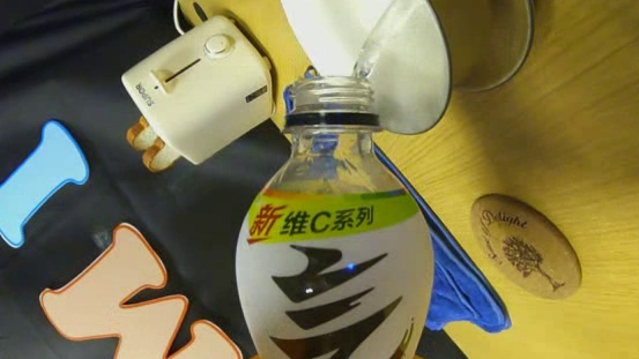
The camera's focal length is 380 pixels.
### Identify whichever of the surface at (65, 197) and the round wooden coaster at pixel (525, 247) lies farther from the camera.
the surface at (65, 197)

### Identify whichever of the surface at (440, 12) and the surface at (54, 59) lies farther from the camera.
the surface at (54, 59)

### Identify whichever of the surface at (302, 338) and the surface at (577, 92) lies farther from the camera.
the surface at (577, 92)

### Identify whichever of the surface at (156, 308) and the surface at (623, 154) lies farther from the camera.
the surface at (156, 308)

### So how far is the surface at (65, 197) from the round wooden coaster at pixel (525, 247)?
around 0.815 m

